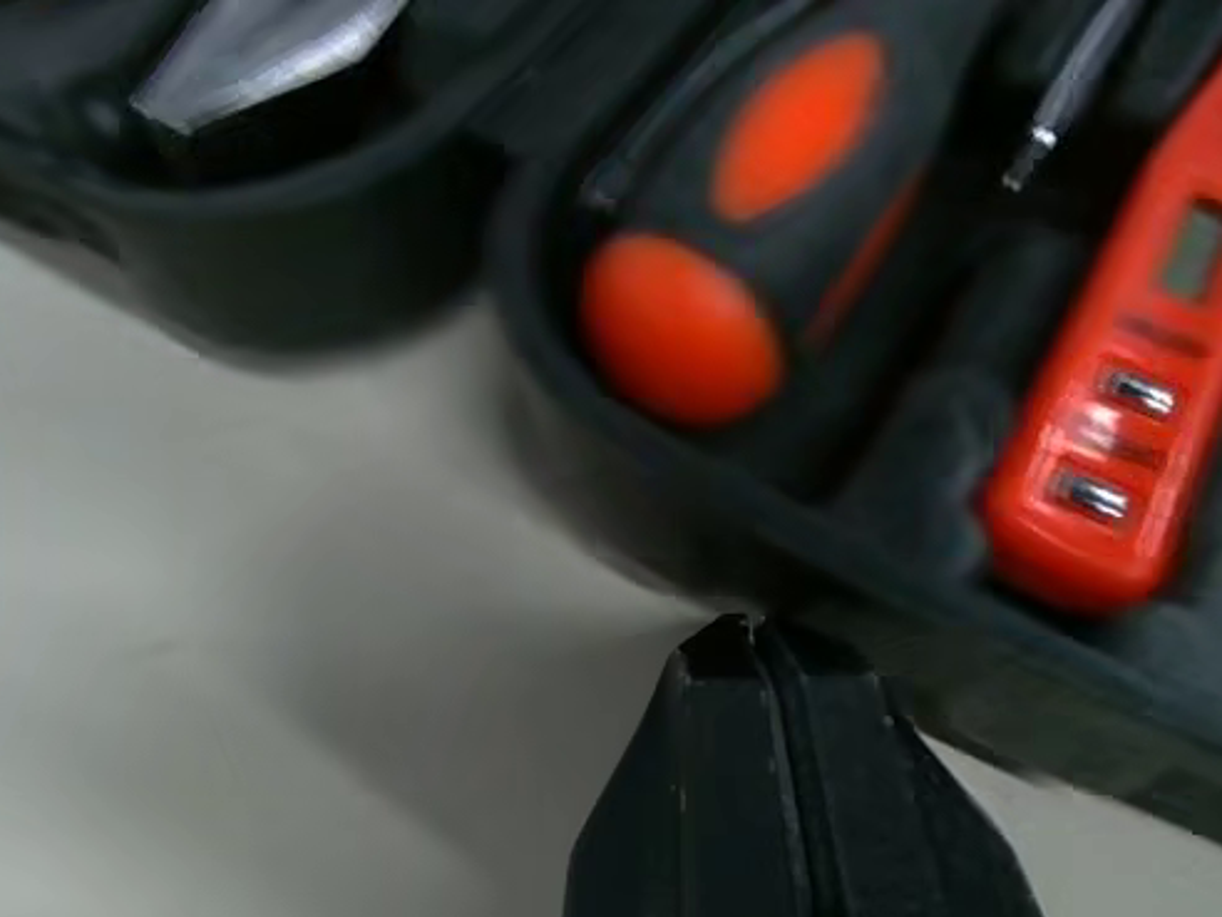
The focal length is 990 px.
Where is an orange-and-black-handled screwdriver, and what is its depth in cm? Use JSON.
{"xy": [766, 209], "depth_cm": 9.6}
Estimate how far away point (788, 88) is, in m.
0.101
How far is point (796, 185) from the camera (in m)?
0.097
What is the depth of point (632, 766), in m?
0.073
